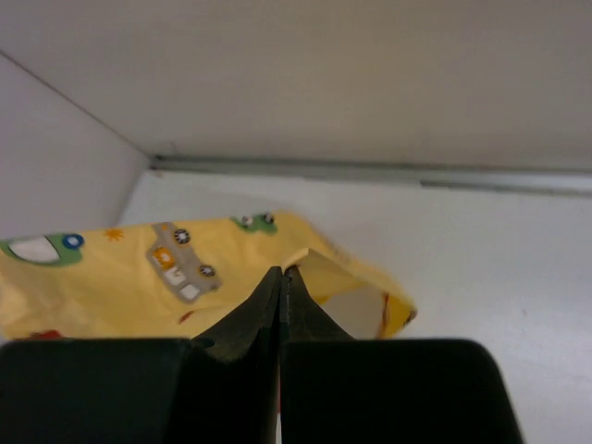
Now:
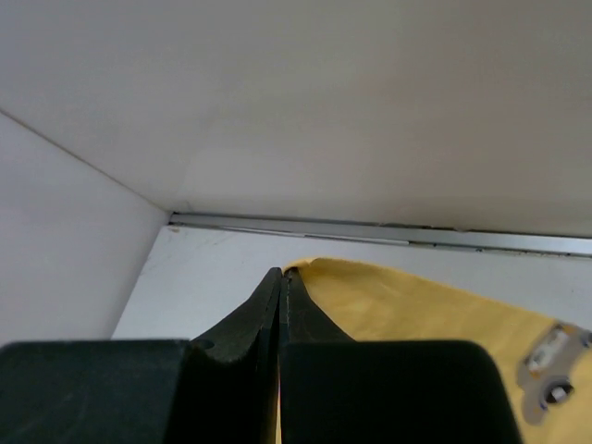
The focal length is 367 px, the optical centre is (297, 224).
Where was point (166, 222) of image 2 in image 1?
[148, 167]
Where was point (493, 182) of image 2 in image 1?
[531, 106]
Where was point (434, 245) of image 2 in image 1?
[449, 187]
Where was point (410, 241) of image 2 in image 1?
[422, 183]
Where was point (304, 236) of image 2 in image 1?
[304, 179]
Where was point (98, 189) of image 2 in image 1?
[71, 124]
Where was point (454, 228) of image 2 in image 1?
[471, 169]
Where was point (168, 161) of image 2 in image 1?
[154, 88]
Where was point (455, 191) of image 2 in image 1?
[483, 120]
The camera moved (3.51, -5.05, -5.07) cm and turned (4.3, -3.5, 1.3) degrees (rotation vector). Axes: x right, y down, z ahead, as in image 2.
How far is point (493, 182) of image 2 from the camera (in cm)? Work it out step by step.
Same point in image 1: (531, 106)
Lens distortion: small
Corrected for the turn = (531, 106) rotated by (-4.3, 3.5, -1.3) degrees = (556, 126)
Parallax in x = 556 - 493 = 63 px
Pixels from centre = 556 - 297 = 259 px
Depth = (focal length · move right - pixels from centre · move ahead) / parallax = (367 · 3.51 - 259 · (-5.07)) / 63 = (1288.17 - (-1313.13)) / 63 = 2601.3 / 63 = 41.3 cm
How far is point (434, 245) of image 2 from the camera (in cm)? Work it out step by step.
Same point in image 1: (449, 187)
Lens distortion: small
Corrected for the turn = (449, 187) rotated by (-4.3, 3.5, -1.3) degrees = (475, 210)
Parallax in x = 475 - 434 = 41 px
Pixels from centre = 475 - 297 = 178 px
Depth = (focal length · move right - pixels from centre · move ahead) / parallax = (367 · 3.51 - 178 · (-5.07)) / 41 = (1288.17 - (-902.46)) / 41 = 2190.63 / 41 = 53.4 cm
